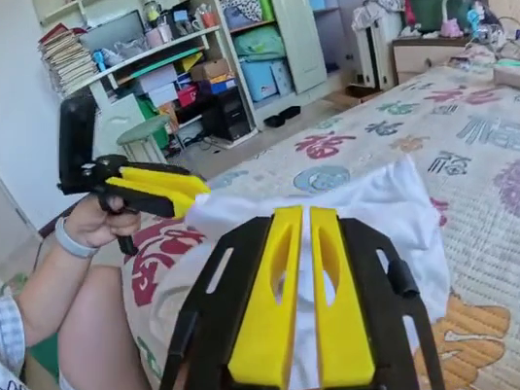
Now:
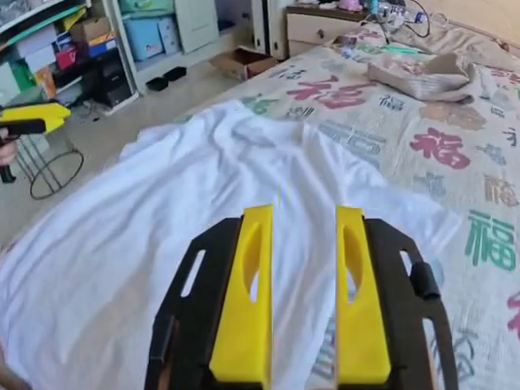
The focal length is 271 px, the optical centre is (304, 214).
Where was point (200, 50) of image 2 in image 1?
[312, 90]
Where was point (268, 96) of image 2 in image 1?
[408, 102]
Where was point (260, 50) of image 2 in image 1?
[370, 85]
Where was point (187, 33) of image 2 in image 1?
[299, 75]
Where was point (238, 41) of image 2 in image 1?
[347, 80]
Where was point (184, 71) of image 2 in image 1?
[298, 110]
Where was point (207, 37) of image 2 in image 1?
[317, 78]
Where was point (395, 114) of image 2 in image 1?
out of view
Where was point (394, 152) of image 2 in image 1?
out of view
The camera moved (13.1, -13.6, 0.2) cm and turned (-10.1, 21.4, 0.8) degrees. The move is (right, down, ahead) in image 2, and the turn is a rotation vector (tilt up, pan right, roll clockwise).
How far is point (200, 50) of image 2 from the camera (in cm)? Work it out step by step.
Match in image 1: (312, 90)
Lens distortion: too large to triangulate
Depth ≈ 229.1 cm
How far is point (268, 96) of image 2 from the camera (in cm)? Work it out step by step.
Match in image 1: (408, 102)
Lens distortion: too large to triangulate
Depth ≈ 74.4 cm
